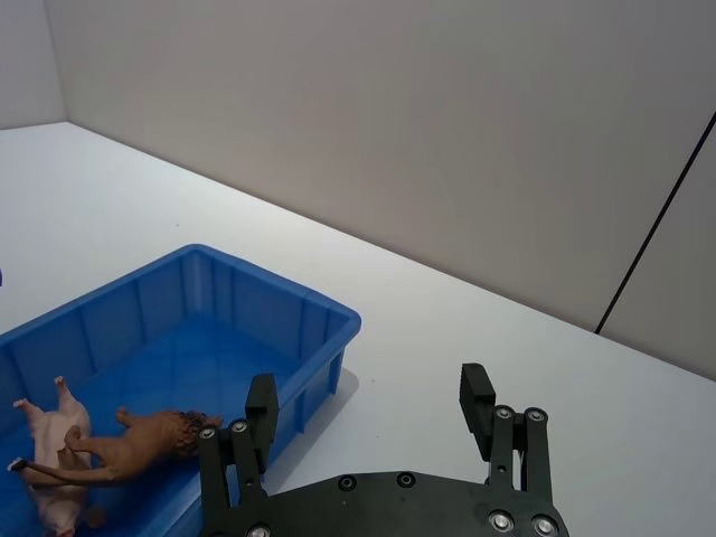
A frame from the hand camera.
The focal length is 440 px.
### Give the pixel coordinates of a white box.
not in this picture

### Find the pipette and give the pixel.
not found

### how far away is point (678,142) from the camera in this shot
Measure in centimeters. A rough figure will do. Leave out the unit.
40

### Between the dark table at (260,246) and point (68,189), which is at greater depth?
no dark table in view

